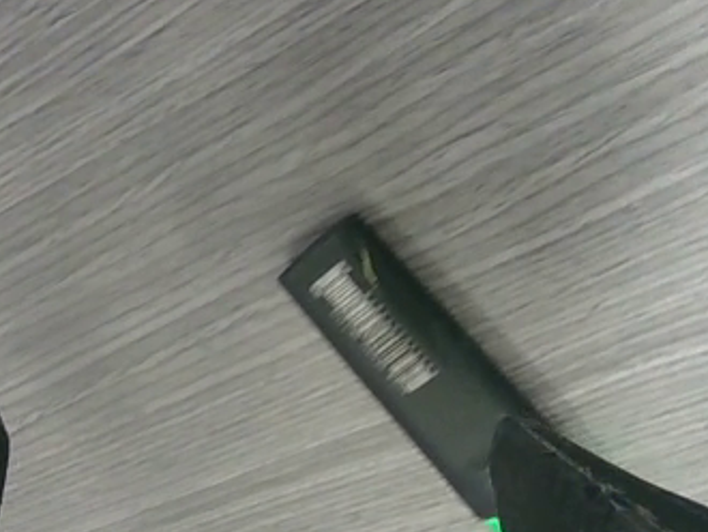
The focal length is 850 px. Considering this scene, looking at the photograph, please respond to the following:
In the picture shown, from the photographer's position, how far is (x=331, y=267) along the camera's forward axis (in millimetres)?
182

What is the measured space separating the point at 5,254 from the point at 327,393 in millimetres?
89

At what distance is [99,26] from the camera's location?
0.609ft

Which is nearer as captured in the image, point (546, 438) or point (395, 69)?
point (546, 438)

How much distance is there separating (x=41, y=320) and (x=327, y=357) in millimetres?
76

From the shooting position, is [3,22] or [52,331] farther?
[52,331]

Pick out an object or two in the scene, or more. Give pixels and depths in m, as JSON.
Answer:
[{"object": "green highlighter", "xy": [415, 363], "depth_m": 0.183}]

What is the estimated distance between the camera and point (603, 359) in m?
0.19

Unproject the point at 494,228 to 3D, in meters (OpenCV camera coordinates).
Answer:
(0.030, -0.008, 0.185)

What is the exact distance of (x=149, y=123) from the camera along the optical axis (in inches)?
7.52

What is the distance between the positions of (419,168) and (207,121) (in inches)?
1.90

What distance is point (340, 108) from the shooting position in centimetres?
18.2

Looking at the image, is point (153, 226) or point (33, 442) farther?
point (33, 442)

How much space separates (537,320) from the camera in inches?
7.46

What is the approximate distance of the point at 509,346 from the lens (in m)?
0.19

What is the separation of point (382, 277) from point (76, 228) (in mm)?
78

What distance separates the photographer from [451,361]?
18.3 centimetres

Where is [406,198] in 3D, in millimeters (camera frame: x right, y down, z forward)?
(11, -14, 186)
